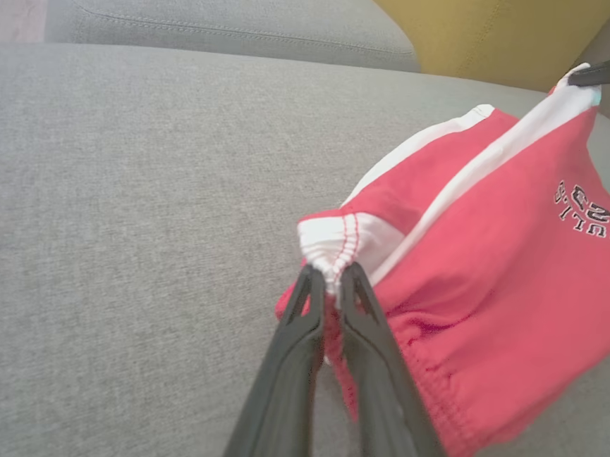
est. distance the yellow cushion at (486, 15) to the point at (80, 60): 56.7 cm
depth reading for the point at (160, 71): 26.0 cm
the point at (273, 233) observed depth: 18.1 cm
